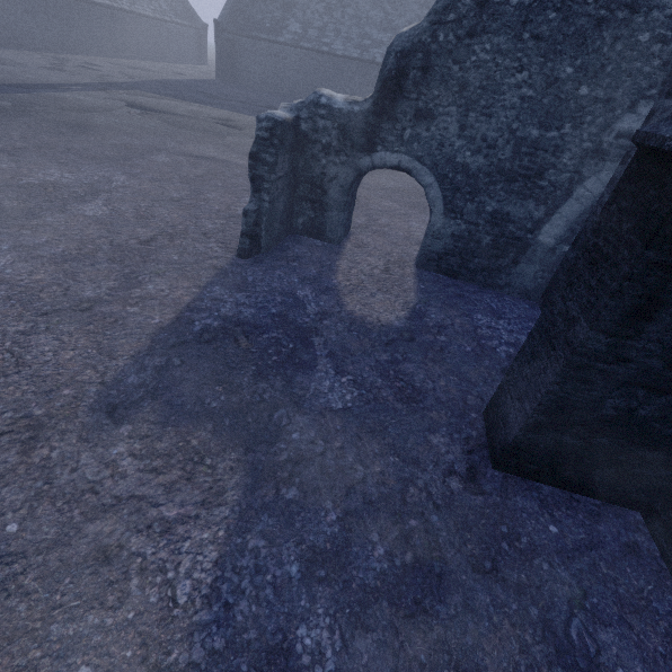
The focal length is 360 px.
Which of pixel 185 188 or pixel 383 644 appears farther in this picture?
pixel 185 188

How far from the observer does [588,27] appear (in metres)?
3.74

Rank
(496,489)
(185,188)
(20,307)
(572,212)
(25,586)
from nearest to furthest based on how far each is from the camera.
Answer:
(25,586) < (496,489) < (20,307) < (572,212) < (185,188)

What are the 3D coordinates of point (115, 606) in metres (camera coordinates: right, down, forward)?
(-1.09, 1.33, 1.77)

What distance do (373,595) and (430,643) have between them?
34 cm

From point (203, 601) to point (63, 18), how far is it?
1297 inches

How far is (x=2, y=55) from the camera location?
16577mm

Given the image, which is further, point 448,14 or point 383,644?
point 448,14

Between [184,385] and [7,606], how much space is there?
1.56m

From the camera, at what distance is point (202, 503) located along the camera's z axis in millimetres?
2235

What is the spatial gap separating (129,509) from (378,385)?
6.94 feet

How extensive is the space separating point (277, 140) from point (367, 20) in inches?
1053

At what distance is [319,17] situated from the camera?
23.8 meters

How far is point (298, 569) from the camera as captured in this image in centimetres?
204

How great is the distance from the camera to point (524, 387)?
264cm

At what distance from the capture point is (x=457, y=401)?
337 cm

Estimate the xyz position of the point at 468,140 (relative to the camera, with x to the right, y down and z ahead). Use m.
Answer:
(1.67, -2.47, 4.55)

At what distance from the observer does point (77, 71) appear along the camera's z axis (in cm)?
1663

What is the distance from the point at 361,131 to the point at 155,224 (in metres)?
3.20

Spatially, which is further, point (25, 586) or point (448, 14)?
point (448, 14)

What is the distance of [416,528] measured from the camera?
2.36 metres

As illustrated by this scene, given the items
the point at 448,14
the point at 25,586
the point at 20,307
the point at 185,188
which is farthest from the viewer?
the point at 185,188

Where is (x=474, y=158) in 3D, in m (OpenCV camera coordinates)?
(1.77, -2.28, 4.64)
